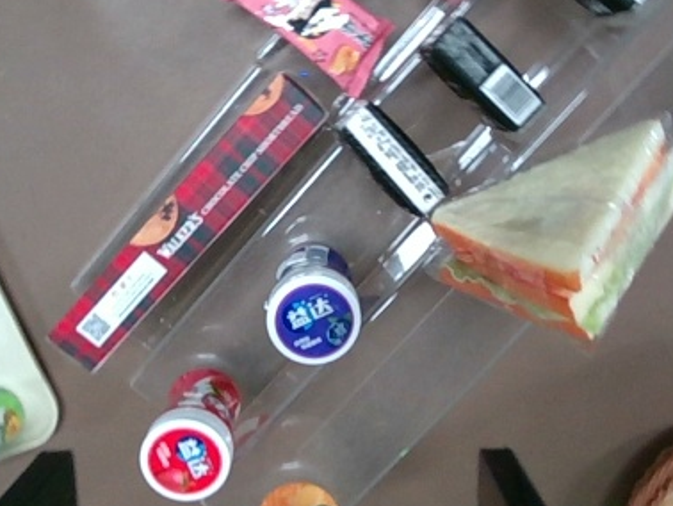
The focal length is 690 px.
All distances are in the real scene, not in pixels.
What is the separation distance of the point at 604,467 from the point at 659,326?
0.14 meters

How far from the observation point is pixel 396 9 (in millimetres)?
517

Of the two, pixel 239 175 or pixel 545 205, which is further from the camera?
pixel 239 175

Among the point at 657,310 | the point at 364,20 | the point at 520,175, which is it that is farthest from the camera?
the point at 657,310

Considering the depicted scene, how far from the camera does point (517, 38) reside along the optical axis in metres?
0.53

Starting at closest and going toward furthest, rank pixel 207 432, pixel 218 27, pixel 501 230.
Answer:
1. pixel 501 230
2. pixel 207 432
3. pixel 218 27

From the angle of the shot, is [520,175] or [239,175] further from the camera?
[239,175]

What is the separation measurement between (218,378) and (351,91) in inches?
8.76

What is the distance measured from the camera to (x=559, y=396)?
598 mm

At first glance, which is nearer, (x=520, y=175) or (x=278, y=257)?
(x=520, y=175)

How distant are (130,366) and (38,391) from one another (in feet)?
0.27

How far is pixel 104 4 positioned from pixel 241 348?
29.1 cm

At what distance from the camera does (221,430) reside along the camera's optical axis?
0.42m

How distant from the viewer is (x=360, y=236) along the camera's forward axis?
1.813ft

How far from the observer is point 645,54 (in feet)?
1.74

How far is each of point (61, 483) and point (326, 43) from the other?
1.243 feet

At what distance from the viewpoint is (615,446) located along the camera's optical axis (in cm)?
60.9

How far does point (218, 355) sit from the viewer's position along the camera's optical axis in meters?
0.56

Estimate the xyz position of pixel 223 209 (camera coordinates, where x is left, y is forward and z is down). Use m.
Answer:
(0.073, 0.442, -0.028)

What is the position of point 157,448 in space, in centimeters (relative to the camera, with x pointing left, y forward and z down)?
(10.8, 41.6, 11.7)

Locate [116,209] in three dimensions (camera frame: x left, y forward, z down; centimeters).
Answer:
(17.9, 55.3, -3.6)

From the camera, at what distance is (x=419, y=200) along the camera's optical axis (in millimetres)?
411

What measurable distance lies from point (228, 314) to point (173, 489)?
0.16 meters
